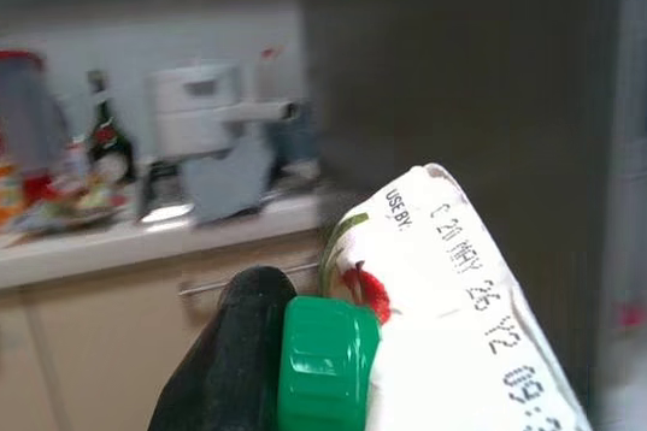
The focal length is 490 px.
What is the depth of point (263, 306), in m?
0.072
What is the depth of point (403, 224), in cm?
8.3
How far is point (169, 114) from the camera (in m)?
0.826
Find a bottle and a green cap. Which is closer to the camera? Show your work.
Bottle: pixel (1, 189), depth ≈ 67.3 cm
Green cap: pixel (330, 335), depth ≈ 6.9 cm
Compare the depths: 6.9 < 67.3
Closer: green cap
